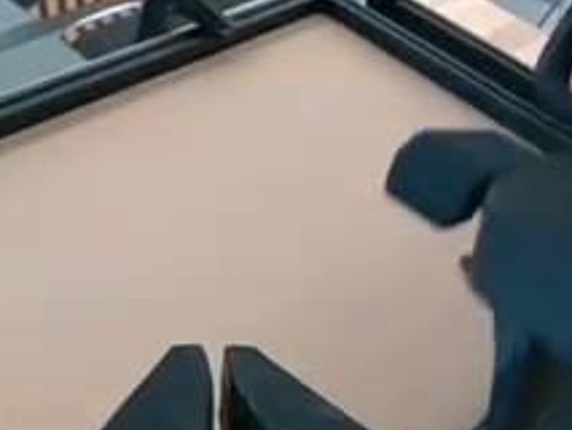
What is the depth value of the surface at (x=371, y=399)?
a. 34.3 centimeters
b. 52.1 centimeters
b

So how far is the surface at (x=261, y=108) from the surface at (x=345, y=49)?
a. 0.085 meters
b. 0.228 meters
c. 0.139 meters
c

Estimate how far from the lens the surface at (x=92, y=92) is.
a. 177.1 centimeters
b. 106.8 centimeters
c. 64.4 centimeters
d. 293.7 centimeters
c

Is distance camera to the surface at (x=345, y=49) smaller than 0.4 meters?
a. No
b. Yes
a

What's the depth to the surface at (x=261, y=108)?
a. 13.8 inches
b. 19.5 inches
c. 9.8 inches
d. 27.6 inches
d

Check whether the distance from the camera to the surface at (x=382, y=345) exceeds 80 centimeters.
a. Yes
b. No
b

